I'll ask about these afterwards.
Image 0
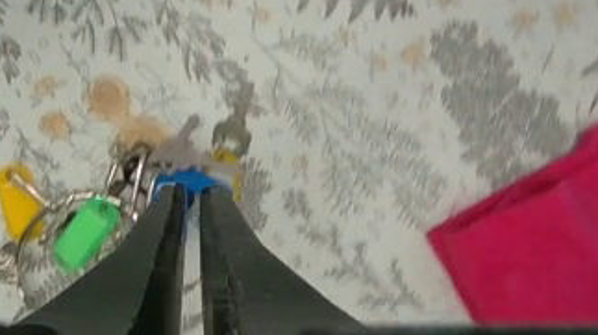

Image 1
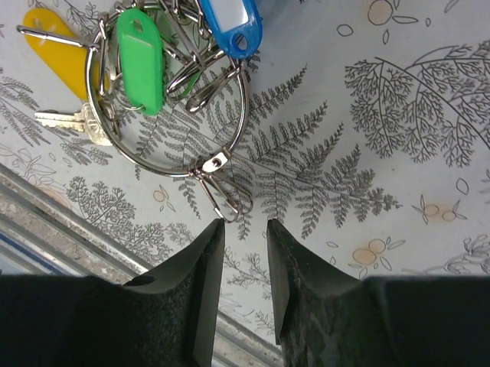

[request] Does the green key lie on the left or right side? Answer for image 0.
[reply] Left.
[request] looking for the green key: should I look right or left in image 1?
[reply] Left.
